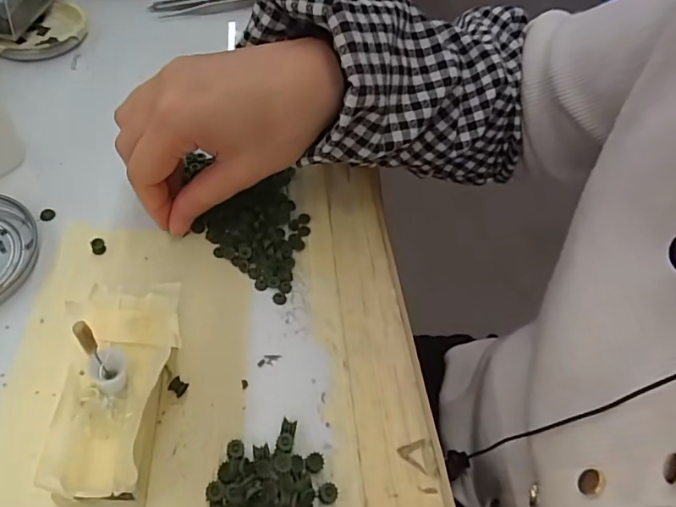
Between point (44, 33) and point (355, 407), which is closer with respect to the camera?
point (355, 407)

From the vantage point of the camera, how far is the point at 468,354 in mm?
442

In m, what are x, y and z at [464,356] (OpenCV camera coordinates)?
(0.097, 0.082, 0.437)

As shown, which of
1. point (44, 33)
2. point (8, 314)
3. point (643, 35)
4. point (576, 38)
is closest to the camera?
point (8, 314)

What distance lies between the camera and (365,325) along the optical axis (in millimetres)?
267

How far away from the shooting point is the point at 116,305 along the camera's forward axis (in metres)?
0.209

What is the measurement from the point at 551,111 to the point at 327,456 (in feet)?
0.801

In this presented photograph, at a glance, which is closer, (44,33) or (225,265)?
(225,265)

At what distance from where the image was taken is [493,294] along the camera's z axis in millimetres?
1144

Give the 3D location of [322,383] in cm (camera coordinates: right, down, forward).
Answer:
(-0.9, 6.1, 24.5)

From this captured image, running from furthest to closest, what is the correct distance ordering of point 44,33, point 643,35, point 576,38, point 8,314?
point 44,33, point 576,38, point 643,35, point 8,314

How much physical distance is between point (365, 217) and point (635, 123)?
0.448ft

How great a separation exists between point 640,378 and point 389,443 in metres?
0.101

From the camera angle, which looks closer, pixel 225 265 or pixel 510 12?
pixel 225 265

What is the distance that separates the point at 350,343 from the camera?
260mm

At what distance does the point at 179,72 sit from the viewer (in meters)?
0.221

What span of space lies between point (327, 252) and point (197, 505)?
0.144 m

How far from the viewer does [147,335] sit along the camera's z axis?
203mm

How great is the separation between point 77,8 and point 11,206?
21.6 cm

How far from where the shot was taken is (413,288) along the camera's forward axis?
1.163 meters

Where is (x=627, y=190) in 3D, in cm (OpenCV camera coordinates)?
(12.8, -3.0, 25.1)

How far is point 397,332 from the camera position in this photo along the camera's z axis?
26.9 cm

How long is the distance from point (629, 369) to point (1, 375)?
10.52 inches
